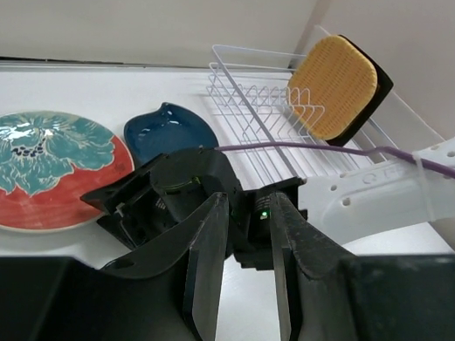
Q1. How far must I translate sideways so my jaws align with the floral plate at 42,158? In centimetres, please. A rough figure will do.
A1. Left by 30 cm

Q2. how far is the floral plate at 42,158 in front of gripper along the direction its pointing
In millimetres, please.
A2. 221 mm

